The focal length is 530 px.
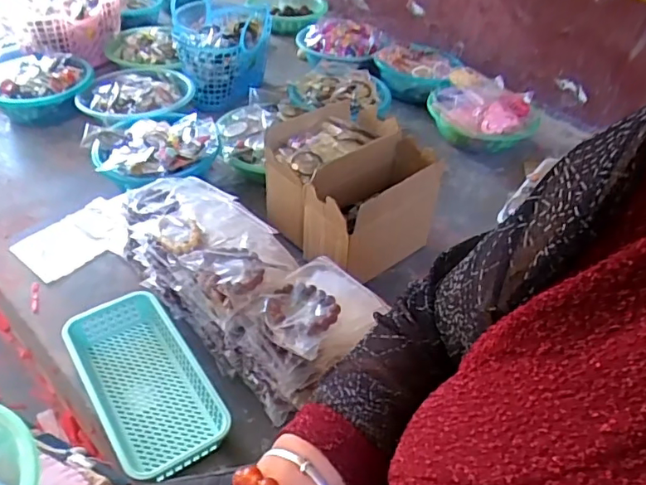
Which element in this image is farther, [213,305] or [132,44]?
[132,44]

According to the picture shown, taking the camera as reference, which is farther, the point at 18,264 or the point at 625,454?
the point at 18,264

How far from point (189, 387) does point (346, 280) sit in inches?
10.04

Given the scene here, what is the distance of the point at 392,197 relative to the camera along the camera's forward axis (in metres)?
0.775

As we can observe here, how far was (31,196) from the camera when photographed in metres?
1.006

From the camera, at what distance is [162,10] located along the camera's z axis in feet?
5.523

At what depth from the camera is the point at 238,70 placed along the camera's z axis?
4.048 ft

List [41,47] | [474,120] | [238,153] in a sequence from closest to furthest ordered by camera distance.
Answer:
[238,153], [474,120], [41,47]

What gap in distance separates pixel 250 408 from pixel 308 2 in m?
1.404

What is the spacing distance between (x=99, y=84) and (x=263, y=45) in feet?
1.257

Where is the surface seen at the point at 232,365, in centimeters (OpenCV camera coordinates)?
(-12.4, 16.8, 72.8)

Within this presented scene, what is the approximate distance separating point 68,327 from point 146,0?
4.264 feet

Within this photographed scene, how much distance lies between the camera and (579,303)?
9.37 inches

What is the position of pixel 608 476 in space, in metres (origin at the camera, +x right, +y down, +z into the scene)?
(0.112, 0.092, 0.209)

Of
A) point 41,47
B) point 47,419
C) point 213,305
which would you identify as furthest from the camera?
point 41,47

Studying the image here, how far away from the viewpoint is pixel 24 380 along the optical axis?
3.064 feet

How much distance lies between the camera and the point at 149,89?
1164 millimetres

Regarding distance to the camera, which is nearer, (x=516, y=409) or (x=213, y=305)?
(x=516, y=409)

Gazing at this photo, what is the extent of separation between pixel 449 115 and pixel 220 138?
0.489 m

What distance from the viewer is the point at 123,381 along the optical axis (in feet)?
2.373

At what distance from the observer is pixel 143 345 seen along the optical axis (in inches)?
30.35

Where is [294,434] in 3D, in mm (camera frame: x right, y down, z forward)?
(-19, 130, 358)

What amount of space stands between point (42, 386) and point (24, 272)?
0.679 feet
